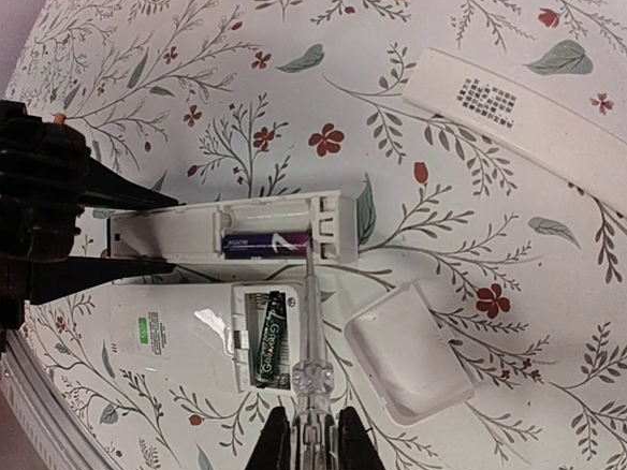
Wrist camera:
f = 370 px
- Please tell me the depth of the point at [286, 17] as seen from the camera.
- Measured from the camera, the point at [286, 17] is 18.8cm away.
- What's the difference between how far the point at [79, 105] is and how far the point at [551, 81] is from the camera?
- The point at [79, 105] is more remote from the camera than the point at [551, 81] by 14.4cm.
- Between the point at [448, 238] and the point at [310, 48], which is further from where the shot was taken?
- Of the point at [310, 48] and the point at [448, 238], the one sitting further away is the point at [310, 48].
